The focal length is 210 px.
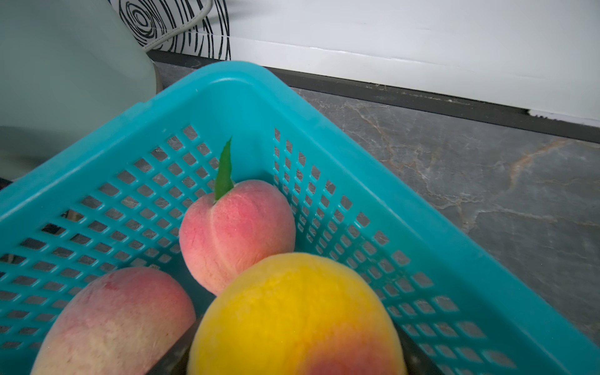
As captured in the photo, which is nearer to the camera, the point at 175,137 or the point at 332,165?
the point at 332,165

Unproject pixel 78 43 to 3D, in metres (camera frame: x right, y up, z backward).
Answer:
(-0.165, 0.102, -0.160)

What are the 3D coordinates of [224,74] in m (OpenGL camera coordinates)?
(-0.039, 0.058, -0.117)

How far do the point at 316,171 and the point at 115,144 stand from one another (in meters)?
0.110

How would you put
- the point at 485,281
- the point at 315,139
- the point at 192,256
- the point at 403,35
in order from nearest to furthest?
the point at 485,281
the point at 315,139
the point at 192,256
the point at 403,35

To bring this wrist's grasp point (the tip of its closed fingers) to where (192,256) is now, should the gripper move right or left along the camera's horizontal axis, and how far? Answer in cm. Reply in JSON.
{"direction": "left", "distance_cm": 5.8}

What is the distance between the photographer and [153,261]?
0.529ft

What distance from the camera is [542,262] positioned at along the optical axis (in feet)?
0.525

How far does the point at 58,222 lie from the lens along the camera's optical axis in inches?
4.35

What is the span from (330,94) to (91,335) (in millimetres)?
262

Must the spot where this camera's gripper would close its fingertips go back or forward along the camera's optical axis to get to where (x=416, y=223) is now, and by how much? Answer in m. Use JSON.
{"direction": "back", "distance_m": 0.018}

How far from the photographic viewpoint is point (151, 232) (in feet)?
0.506

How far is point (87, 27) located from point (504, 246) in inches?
14.46

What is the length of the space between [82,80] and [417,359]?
0.888ft

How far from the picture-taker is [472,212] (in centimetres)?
17.9

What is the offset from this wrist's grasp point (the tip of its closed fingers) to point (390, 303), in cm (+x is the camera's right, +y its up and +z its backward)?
(5.2, -0.9, -1.9)

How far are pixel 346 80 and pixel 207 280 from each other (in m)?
0.270

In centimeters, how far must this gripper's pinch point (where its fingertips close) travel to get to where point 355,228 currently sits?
4.7

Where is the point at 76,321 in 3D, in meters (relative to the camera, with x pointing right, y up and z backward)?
(-0.110, -0.064, -0.106)

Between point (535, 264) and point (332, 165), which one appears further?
point (535, 264)

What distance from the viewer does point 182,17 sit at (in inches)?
11.54

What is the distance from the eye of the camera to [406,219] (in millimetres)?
78

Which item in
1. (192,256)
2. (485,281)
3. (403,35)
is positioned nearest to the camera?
(485,281)

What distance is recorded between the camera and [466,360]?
0.287 feet

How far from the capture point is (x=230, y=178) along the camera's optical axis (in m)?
0.126

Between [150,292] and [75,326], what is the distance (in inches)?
1.26
